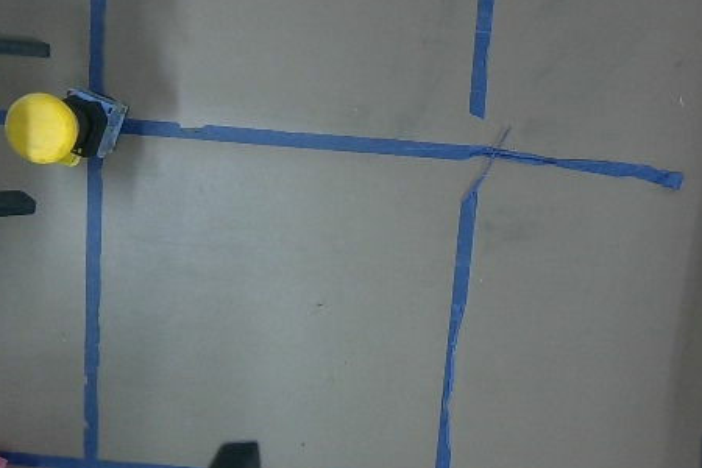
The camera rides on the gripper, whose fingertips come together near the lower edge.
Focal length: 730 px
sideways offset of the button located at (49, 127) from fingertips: left 21 cm
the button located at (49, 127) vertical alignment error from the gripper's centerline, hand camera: up 7 cm
